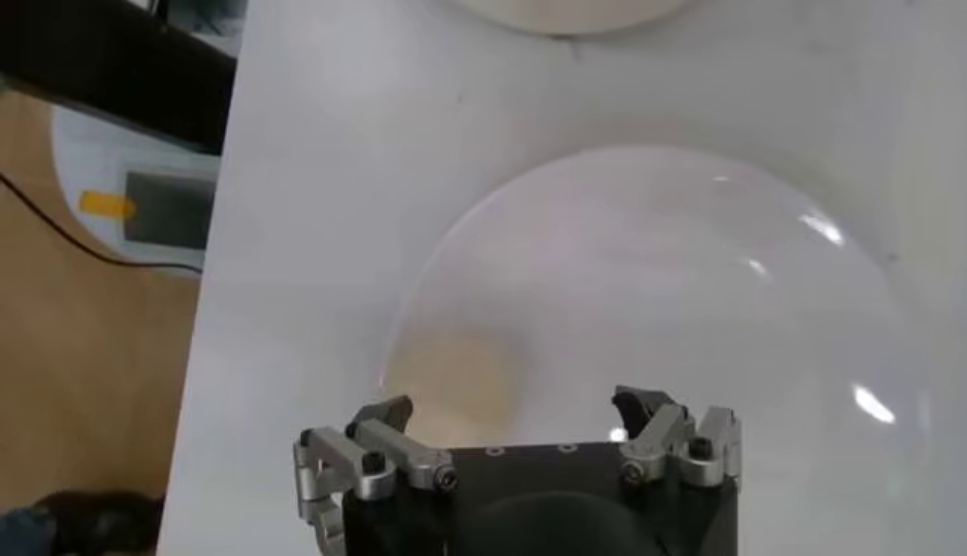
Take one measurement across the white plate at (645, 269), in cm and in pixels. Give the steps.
Actual size ~ 32.1 cm
Edges: (439, 250), (926, 424)
Apparent size = sqrt((926 - 439)**2 + (424 - 250)**2) = 517 px
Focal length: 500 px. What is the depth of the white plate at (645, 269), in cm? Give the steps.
Distance = focal length * actual size / apparent size = 500 * 32.1 / 517 = 31.0 cm
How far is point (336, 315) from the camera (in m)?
0.322
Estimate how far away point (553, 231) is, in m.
0.310
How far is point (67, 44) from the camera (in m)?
0.614
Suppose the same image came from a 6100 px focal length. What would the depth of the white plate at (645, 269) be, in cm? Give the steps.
Distance = focal length * actual size / apparent size = 6100 * 32.1 / 517 = 378.7 cm
